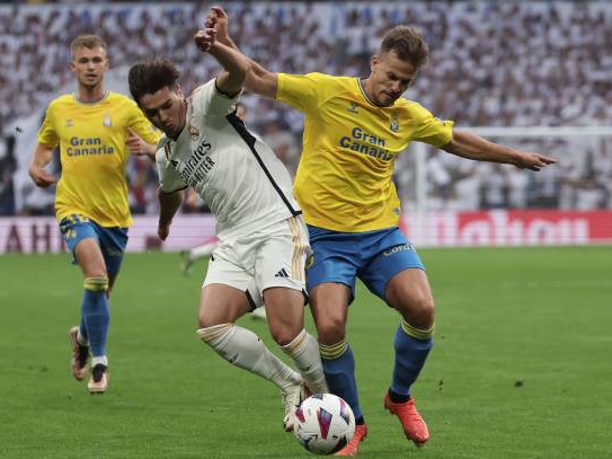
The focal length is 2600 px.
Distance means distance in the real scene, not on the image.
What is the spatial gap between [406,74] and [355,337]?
11195 millimetres

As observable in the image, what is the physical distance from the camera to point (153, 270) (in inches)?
1751

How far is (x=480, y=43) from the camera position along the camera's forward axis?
241 ft

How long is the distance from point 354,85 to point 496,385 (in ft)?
15.0

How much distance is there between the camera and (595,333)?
995 inches

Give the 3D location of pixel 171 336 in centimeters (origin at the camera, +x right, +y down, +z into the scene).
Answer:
(-130, 104, 2522)

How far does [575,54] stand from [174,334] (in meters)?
48.3

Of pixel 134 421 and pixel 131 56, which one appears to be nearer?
pixel 134 421

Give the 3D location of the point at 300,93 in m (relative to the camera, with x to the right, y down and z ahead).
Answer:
(-0.03, -0.74, 14.16)

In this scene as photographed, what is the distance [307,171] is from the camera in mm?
14602

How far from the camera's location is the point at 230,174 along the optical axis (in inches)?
542

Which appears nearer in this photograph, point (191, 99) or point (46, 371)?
point (191, 99)

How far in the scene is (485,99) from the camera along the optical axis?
229ft

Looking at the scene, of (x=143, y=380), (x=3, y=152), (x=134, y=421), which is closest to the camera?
(x=134, y=421)

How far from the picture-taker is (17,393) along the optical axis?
58.8 feet

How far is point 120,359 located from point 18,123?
39.5m

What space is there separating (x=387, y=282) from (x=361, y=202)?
1.67ft

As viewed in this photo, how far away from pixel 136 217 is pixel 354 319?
2579 centimetres

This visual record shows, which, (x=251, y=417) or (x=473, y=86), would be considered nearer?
(x=251, y=417)

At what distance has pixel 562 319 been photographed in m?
27.9

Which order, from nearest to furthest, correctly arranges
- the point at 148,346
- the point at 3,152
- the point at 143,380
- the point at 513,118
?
1. the point at 143,380
2. the point at 148,346
3. the point at 3,152
4. the point at 513,118

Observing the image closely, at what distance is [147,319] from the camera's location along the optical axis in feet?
93.4

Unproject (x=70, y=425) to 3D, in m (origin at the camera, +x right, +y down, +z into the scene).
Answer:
(-1.38, 1.15, 15.25)
